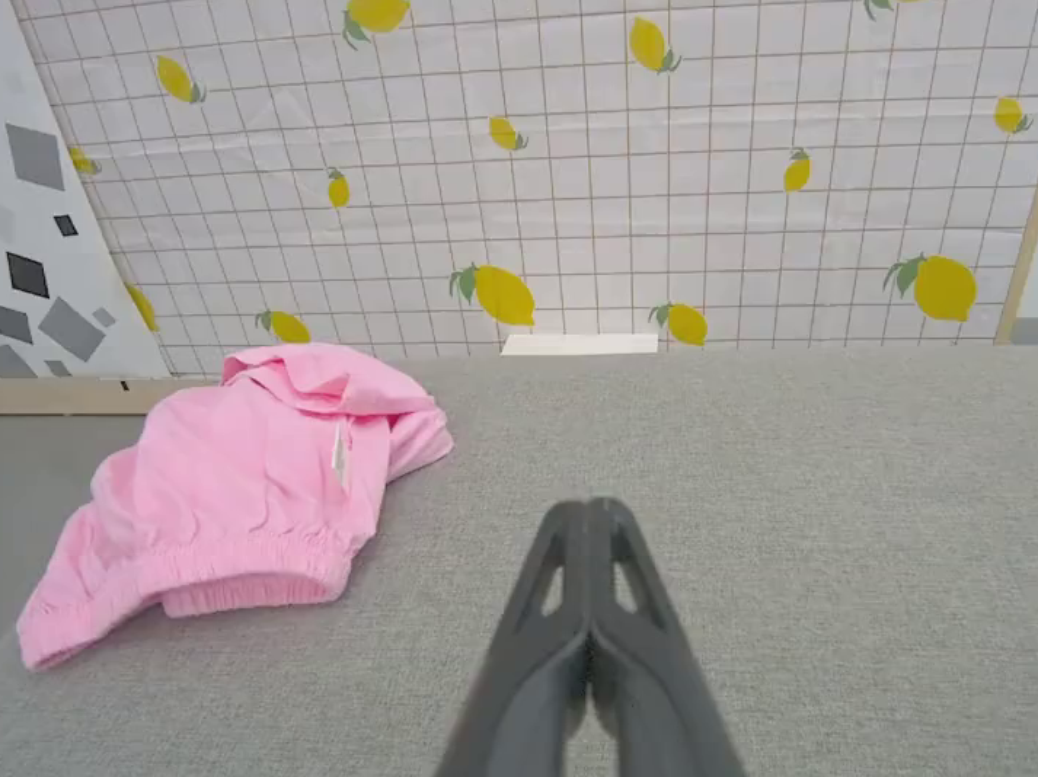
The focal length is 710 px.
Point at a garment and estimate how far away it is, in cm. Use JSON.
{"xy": [222, 524], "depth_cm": 29.8}
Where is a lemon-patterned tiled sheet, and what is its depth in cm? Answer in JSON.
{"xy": [417, 165], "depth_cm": 90.3}
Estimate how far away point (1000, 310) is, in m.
0.925
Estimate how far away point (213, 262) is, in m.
1.016
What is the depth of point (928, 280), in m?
0.914
